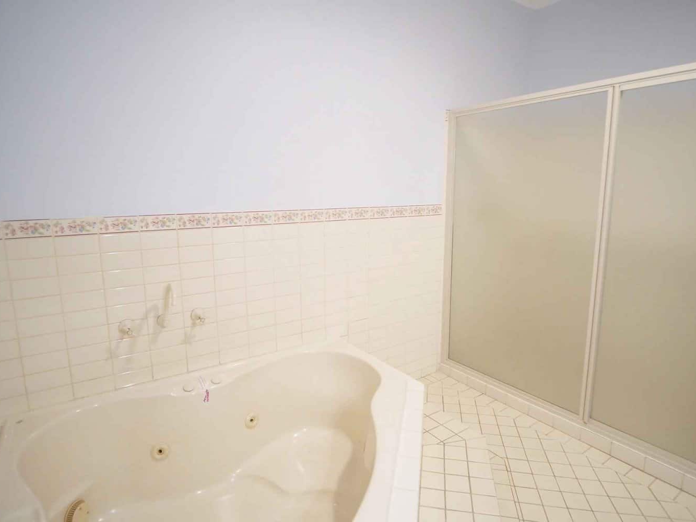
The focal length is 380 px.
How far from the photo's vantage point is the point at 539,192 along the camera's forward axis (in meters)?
2.04

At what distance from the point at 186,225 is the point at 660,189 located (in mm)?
2039

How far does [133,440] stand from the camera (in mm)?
1503

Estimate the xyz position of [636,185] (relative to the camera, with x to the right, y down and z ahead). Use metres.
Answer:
(1.31, -0.34, 1.68)

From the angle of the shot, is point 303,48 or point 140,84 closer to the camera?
point 140,84

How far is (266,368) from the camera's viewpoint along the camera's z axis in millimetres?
1802

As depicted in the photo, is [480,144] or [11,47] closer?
[11,47]

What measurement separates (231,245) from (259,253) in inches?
5.5

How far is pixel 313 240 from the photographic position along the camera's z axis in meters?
1.97

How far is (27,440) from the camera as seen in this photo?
1.26 meters

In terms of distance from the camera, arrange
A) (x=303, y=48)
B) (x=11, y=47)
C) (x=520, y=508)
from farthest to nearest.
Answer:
(x=303, y=48) > (x=520, y=508) > (x=11, y=47)

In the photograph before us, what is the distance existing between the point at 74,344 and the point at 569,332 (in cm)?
226

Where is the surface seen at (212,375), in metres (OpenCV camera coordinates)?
(-0.59, 0.50, 1.69)

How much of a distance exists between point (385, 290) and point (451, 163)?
0.95 m

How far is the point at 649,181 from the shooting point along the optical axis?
1.64m

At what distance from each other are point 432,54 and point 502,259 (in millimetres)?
1316

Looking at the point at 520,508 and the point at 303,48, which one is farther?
the point at 303,48

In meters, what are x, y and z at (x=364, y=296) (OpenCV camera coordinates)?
(0.10, 0.21, 2.21)

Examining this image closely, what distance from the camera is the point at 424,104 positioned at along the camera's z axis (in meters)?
2.30

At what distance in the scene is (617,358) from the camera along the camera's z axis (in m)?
1.81

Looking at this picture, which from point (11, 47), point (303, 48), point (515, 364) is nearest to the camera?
point (11, 47)

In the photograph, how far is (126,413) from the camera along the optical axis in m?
1.49

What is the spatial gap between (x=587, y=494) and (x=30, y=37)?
272cm
